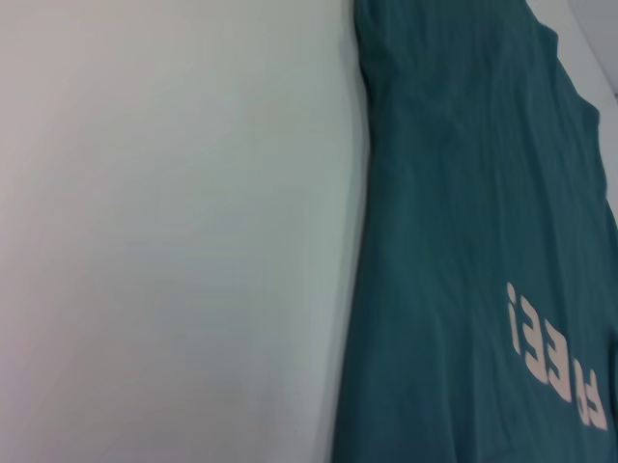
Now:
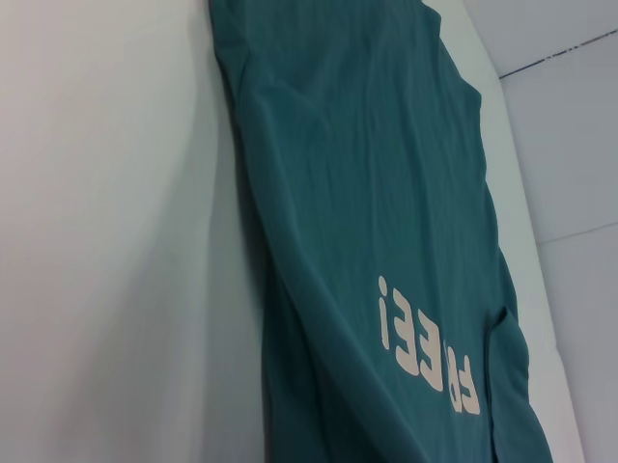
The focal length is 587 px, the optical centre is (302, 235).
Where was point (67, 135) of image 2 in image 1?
[256, 136]
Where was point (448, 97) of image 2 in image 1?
[566, 114]
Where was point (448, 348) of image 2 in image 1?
[575, 361]
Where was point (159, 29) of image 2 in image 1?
[319, 48]
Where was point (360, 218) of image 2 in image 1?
[488, 225]
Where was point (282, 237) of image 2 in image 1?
[423, 235]
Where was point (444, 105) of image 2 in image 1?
[563, 121]
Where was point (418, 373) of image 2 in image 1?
[547, 381]
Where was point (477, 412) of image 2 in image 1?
[604, 427]
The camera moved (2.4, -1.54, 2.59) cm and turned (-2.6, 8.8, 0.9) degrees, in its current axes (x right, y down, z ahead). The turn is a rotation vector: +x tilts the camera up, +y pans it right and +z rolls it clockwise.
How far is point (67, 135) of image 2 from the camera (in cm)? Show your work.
Match in image 1: (256, 136)
Lens distortion: small
Corrected for the turn = (256, 136) rotated by (2.6, -8.8, -0.9) degrees = (161, 107)
Shift in x = 161 - 67 = 94 px
Pixels from centre = 161 - 302 = -141 px
Depth = (focal length * move right - pixels from centre * move ahead) / shift = (587 * 2.4 - (-141) * 2.59) / 94 = (1408.8 - (-365.19)) / 94 = 1773.99 / 94 = 18.9 cm
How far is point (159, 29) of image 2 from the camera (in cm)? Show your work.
Match in image 1: (319, 48)
Lens distortion: small
Corrected for the turn = (319, 48) rotated by (2.6, -8.8, -0.9) degrees = (225, 17)
Shift in x = 225 - 159 = 66 px
Pixels from centre = 225 - 302 = -77 px
Depth = (focal length * move right - pixels from centre * move ahead) / shift = (587 * 2.4 - (-77) * 2.59) / 66 = (1408.8 - (-199.43)) / 66 = 1608.23 / 66 = 24.4 cm
